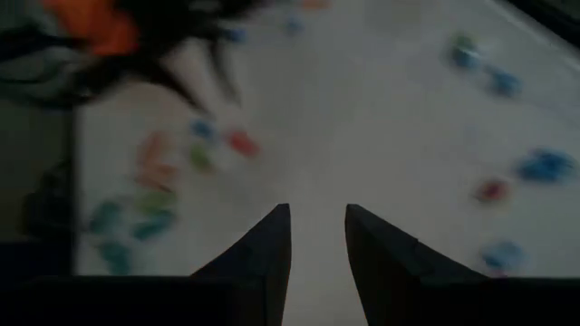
The depth of pixel (x=85, y=128) is 17 in.
The camera is separated from pixel (x=345, y=100) by 16 in.
distance from pixel (x=478, y=158) to pixel (x=345, y=100) is roughly 7 in
The distance separating pixel (x=85, y=128) and pixel (x=488, y=130) is roughly 22 in.
The z-distance from the camera to pixel (x=488, y=130) is 14 in.
